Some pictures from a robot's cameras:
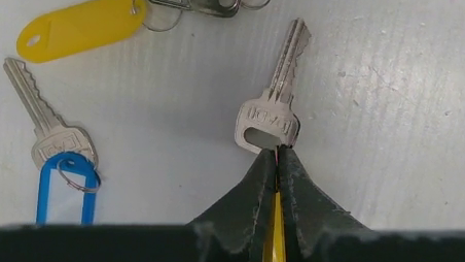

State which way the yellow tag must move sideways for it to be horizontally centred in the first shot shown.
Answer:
right
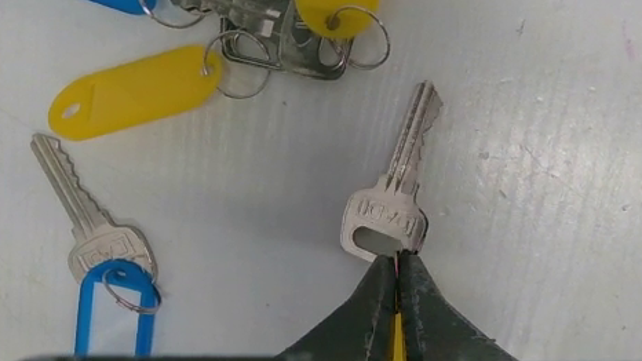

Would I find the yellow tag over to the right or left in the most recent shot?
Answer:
left
